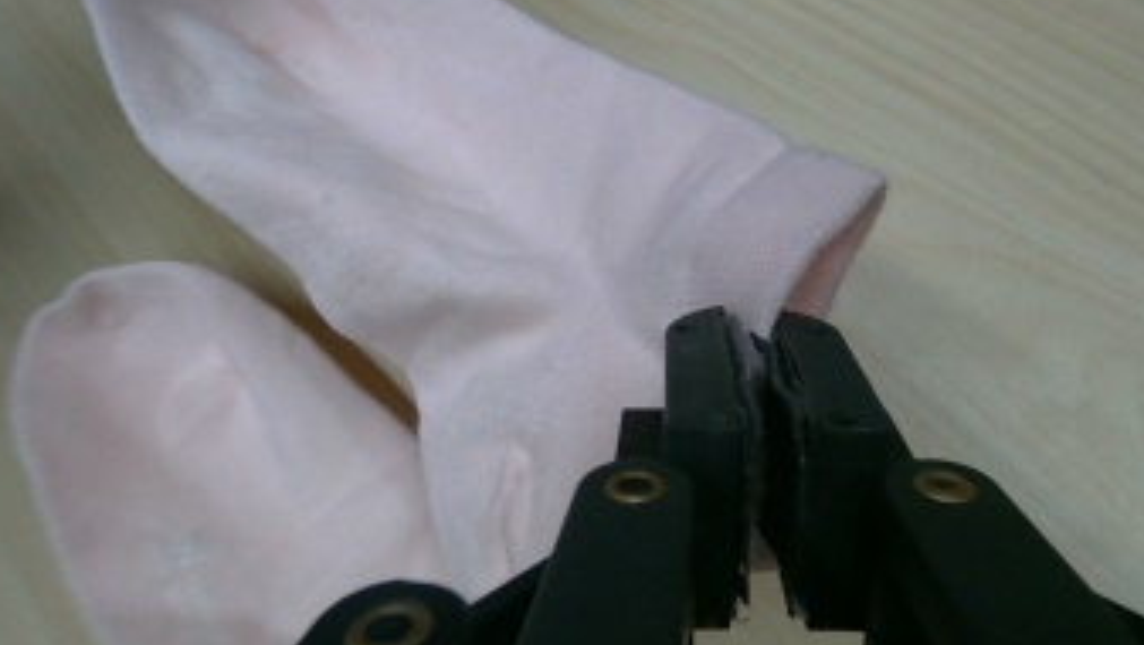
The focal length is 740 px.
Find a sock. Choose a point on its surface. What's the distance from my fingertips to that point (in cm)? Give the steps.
Where the fingertips would meet: pixel (739, 368), depth ≈ 11.2 cm
Sock: pixel (225, 470), depth ≈ 18.6 cm
Ahead = object depth - fingertip depth = 18.6 - 11.2 = 7.4 cm
Right of the fingertips ≈ -12.4 cm
Down from the fingertips ≈ 3.0 cm
Straight-line distance = √(ahead² + right² + down²) = √(7.4² + (-12.4)² + 3.0²) = 14.7 cm
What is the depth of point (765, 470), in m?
0.089
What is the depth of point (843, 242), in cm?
11.8
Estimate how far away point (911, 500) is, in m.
0.068
